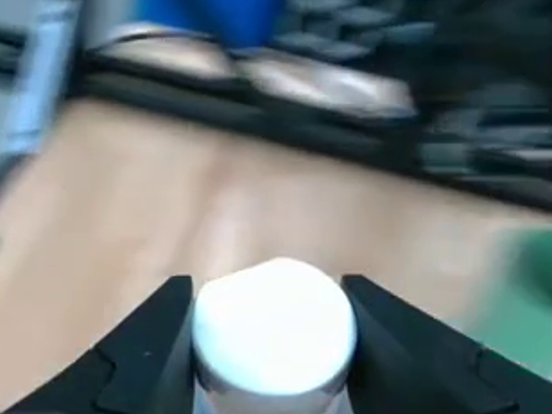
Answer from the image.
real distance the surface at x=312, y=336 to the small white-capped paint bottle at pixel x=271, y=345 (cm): 0.7
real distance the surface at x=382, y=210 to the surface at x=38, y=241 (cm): 31.5
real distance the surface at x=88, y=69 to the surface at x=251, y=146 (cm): 19.0
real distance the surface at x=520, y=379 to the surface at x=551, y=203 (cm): 60.1
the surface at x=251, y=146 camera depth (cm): 60.1
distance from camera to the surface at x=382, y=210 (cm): 57.1
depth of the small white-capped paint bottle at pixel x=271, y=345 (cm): 9.6
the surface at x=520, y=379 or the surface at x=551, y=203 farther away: surface at x=551, y=203
